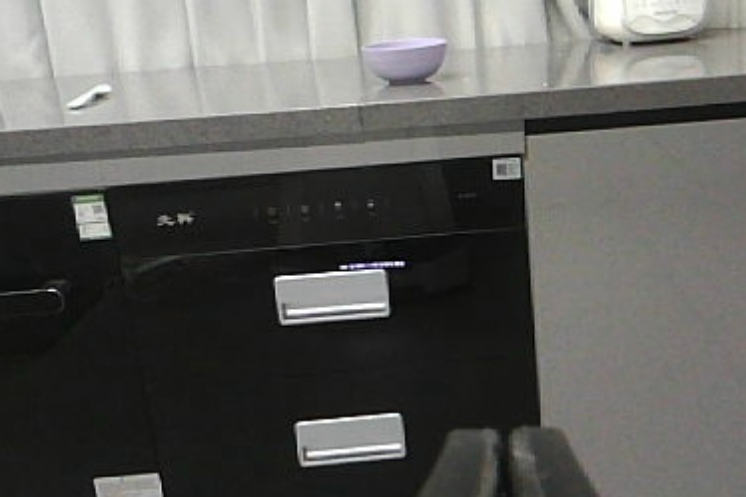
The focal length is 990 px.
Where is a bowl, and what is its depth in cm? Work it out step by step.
Pixel: (399, 60)
Edges: (366, 60), (441, 60)
Size in pixels = 441 − 366 = 75 px
Actual size ≈ 11.4 cm
Depth = focal length × actual size ÷ size in pixels = 990 × 11.4 ÷ 75 = 150.5 cm
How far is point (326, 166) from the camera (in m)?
1.40
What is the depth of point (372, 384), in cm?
151.4
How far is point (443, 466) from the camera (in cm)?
10.3
